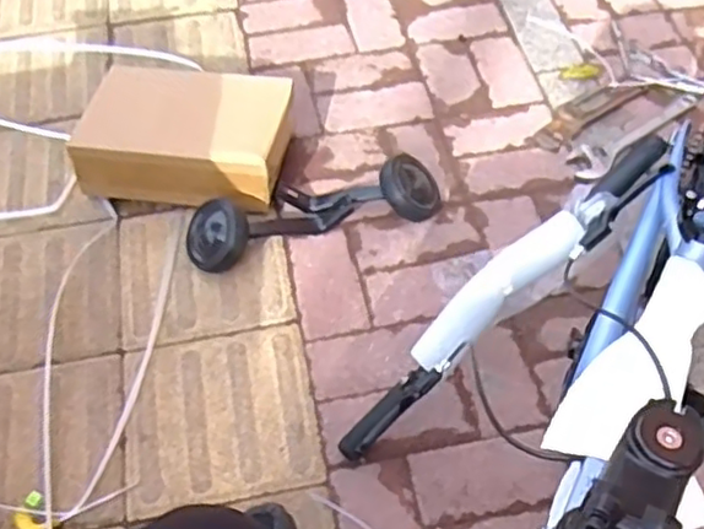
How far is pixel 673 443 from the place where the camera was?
0.348 meters

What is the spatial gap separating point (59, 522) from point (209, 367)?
27.1 cm

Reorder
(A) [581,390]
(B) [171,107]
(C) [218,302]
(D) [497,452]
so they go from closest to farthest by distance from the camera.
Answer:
(A) [581,390], (D) [497,452], (C) [218,302], (B) [171,107]

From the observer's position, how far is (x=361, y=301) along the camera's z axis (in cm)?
111.4

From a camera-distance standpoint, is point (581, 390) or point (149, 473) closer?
point (581, 390)

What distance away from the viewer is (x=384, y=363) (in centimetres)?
104.6

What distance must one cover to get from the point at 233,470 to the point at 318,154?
584 mm

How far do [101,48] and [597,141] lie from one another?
956 mm

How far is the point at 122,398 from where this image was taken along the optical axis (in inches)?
40.36

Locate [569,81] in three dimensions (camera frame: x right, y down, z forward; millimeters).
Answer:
(399, -330, 1400)

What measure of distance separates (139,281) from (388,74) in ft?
1.997

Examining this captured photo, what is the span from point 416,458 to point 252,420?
0.734 ft

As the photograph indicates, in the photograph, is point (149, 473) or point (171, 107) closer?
point (149, 473)

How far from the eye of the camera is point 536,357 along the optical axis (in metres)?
1.050

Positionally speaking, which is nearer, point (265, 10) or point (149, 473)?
point (149, 473)

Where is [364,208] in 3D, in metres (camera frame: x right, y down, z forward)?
(0.022, -0.086, 1.201)

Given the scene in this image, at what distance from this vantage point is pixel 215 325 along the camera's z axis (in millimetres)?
1100

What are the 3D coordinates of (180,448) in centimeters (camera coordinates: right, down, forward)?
(-22.0, 24.0, 97.3)

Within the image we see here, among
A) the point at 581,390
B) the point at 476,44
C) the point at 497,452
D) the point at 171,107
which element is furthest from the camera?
the point at 476,44

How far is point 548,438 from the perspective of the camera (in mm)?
553

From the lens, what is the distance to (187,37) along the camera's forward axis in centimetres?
152.7

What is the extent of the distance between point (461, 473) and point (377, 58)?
0.850 metres

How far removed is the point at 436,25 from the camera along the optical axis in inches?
60.23
